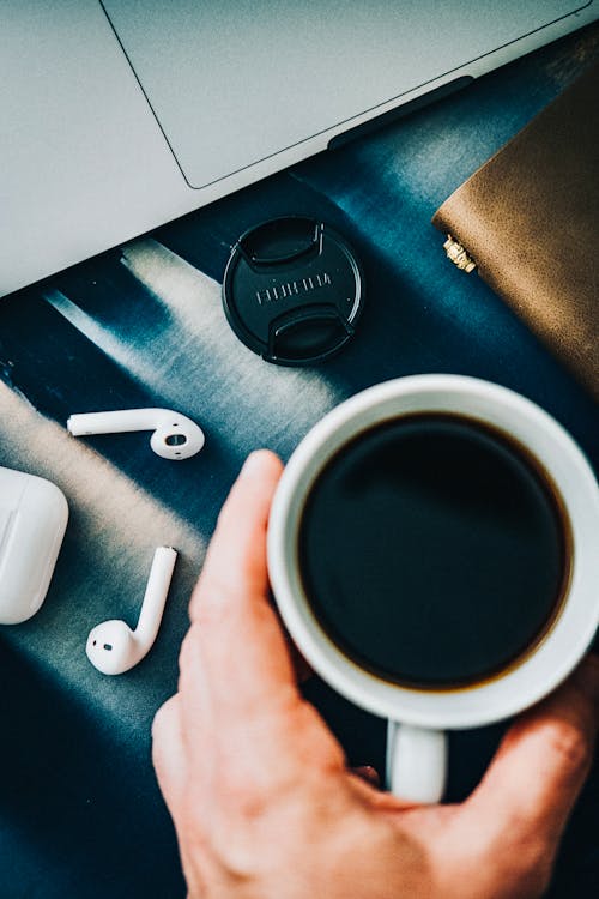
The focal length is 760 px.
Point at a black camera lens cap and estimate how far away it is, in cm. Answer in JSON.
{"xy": [292, 290], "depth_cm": 23.8}
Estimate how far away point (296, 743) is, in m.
0.163
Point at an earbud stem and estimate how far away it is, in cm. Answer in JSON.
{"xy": [116, 421], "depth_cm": 23.7}
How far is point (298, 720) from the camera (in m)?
0.165
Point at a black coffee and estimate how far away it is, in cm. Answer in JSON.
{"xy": [433, 550], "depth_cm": 17.4}
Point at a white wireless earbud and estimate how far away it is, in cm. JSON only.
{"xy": [158, 421], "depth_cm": 23.4}
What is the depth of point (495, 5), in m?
0.217
